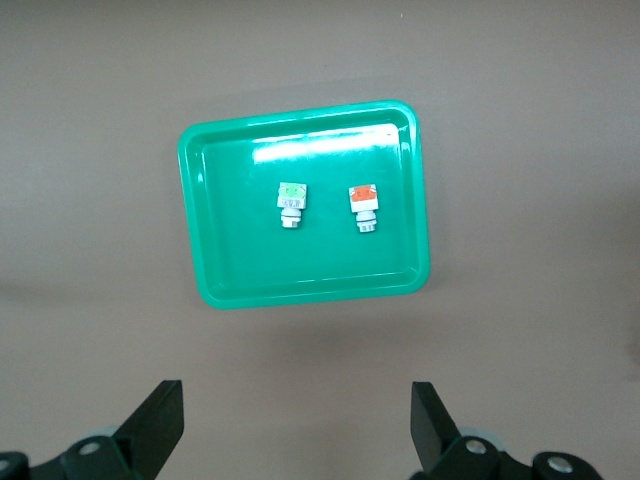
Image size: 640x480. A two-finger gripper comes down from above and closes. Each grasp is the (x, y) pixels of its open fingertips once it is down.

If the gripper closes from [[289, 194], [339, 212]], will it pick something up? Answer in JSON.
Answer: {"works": false, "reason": "finger_hits_object"}

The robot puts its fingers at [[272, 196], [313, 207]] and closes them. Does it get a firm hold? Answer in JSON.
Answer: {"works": true}

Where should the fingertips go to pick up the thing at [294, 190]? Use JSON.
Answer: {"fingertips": [[273, 202], [312, 207]]}

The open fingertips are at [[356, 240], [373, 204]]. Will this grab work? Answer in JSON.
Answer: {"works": false, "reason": "finger_hits_object"}

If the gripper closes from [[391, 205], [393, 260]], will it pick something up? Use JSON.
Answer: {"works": false, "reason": "misses"}

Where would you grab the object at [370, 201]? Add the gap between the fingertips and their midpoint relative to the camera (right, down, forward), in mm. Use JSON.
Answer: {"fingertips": [[344, 210], [383, 205]], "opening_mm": 56, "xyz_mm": [57, -51, 547]}

